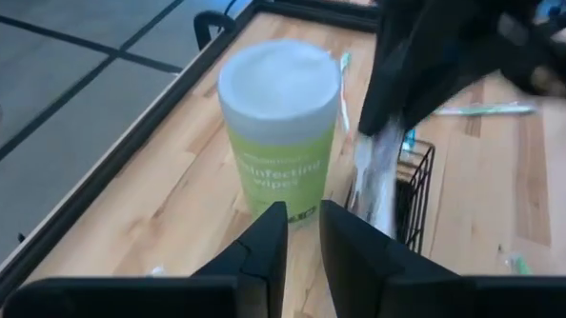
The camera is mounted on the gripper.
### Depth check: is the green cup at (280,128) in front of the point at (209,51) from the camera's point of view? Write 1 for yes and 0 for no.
1

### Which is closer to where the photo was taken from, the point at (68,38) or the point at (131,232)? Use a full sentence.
Of the point at (68,38) and the point at (131,232), nearest the camera position is the point at (131,232).

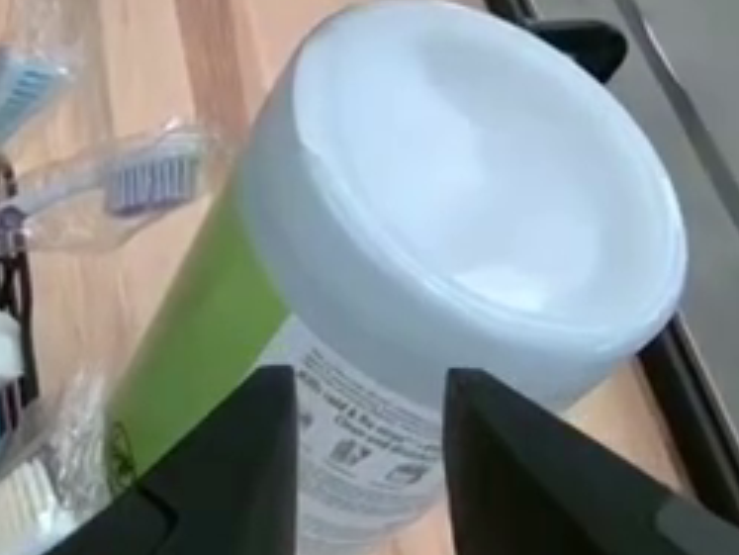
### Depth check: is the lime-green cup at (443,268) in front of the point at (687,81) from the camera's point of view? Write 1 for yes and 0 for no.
1

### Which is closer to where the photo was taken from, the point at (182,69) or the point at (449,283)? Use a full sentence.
Of the point at (182,69) and the point at (449,283), nearest the camera position is the point at (449,283).

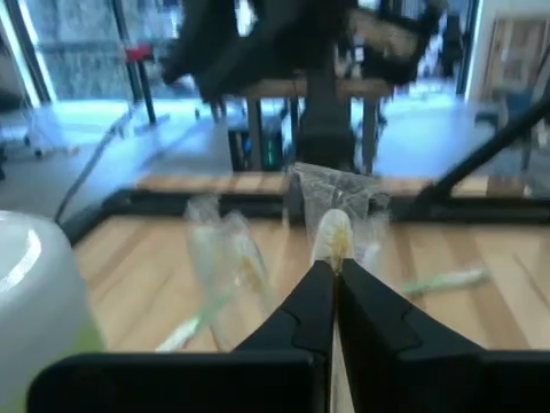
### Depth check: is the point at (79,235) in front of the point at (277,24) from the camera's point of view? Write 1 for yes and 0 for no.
0

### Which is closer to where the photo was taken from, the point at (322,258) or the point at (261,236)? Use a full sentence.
Of the point at (322,258) and the point at (261,236), nearest the camera position is the point at (322,258).

